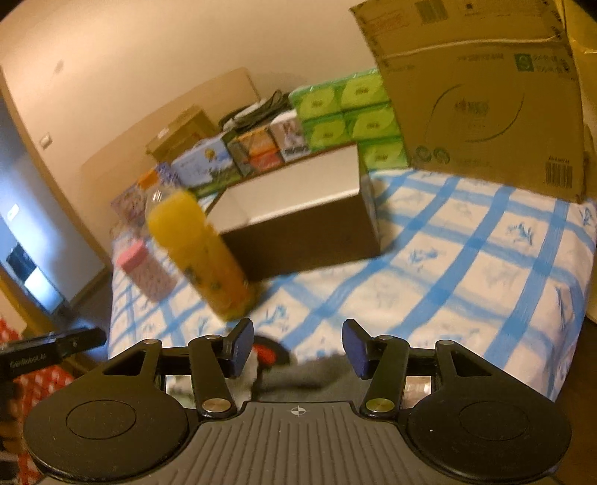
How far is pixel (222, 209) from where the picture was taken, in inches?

25.1

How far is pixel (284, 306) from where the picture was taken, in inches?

17.2

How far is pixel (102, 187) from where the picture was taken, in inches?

56.7

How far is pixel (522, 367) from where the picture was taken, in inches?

8.0

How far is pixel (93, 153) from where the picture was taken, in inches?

53.8

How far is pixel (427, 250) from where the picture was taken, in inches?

15.5

